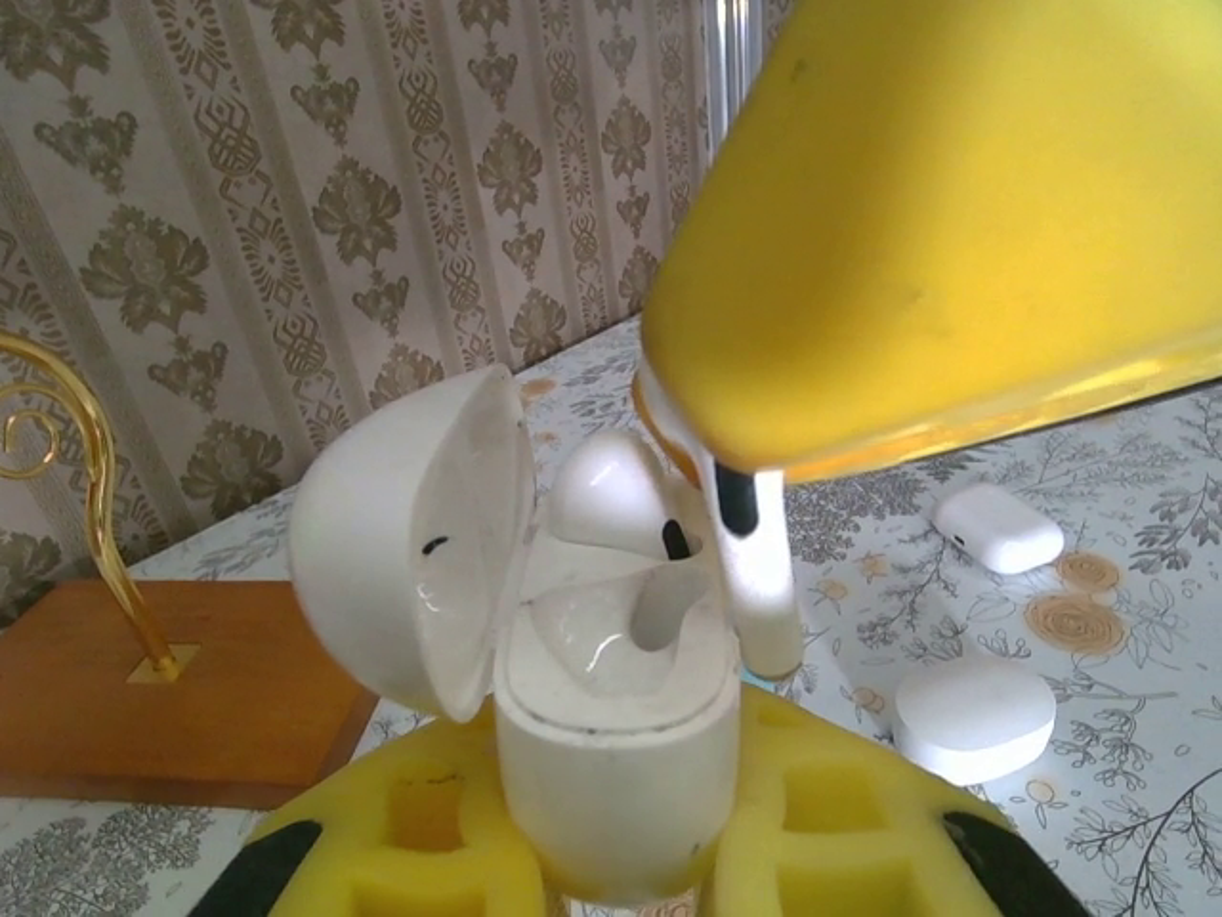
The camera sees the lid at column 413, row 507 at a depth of 2.2 in.
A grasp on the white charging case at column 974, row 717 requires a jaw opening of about 2.4 in.
